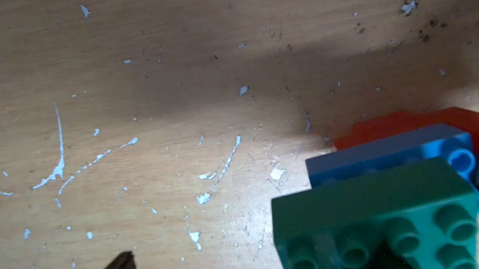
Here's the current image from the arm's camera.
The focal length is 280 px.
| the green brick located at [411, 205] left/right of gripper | right |
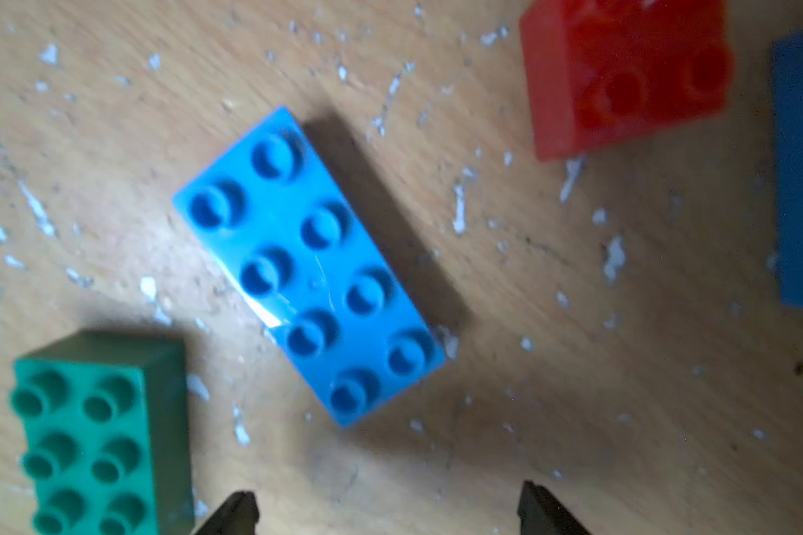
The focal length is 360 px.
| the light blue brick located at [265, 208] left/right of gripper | left |
